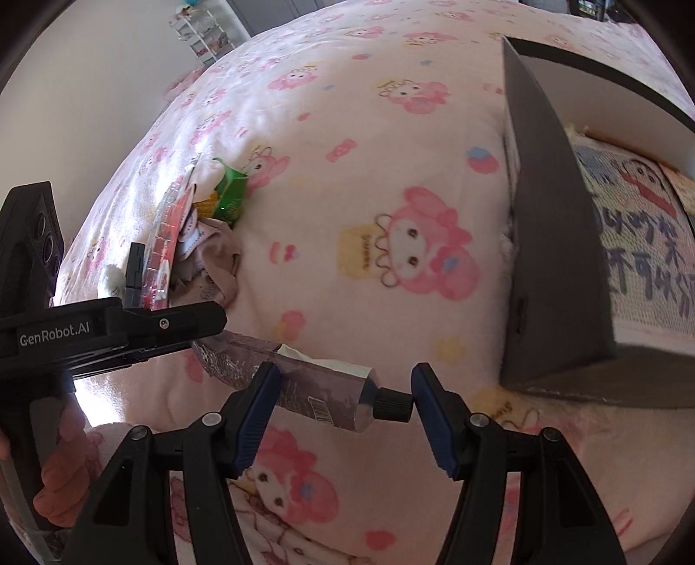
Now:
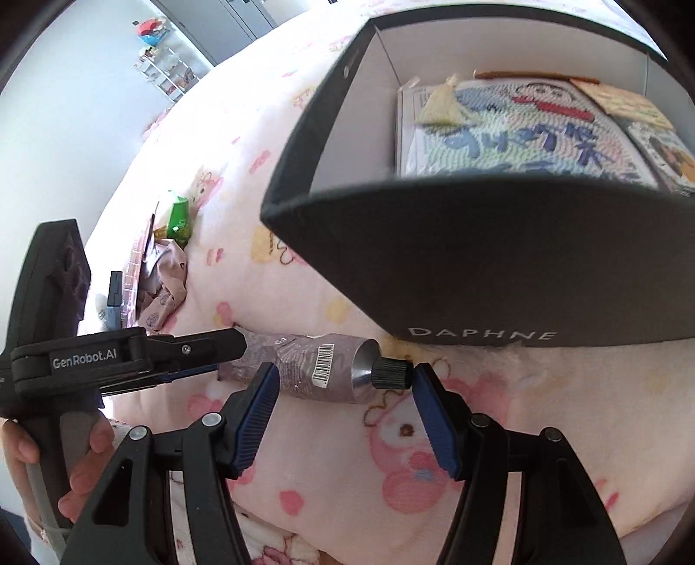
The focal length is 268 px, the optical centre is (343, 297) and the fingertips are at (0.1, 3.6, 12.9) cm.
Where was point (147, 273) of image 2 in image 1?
[183, 255]
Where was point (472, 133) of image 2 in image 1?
[595, 204]
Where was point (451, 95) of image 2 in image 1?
[573, 150]
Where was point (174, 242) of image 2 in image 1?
[226, 225]
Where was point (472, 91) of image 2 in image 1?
[587, 151]
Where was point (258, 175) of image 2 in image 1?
[341, 166]
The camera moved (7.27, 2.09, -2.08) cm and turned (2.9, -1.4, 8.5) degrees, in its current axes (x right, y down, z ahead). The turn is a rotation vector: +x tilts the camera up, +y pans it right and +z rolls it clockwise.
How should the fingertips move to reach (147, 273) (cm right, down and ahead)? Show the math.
Same point in image 1: (183, 255)
Lens distortion: too large to triangulate
Estimated depth ≈ 23.8 cm
Right of the camera ≈ -21.8 cm
Down from the camera ≈ -2.7 cm
Offset = (right, down, depth) - fingertips = (-21.8, -2.7, 23.8) - (0.1, 3.6, 12.9) = (-21.9, -6.3, 10.9) cm
Between the fingers? no
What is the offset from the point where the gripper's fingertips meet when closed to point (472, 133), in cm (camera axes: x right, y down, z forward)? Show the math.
Same point in image 1: (595, 204)
Lens distortion: too large to triangulate
Estimated depth ≈ 12.1 cm
Right of the camera ≈ 7.5 cm
Down from the camera ≈ -9.6 cm
Offset = (right, down, depth) - fingertips = (7.5, -9.6, 12.1) - (0.1, 3.6, 12.9) = (7.4, -13.2, -0.8) cm
Between the fingers? no
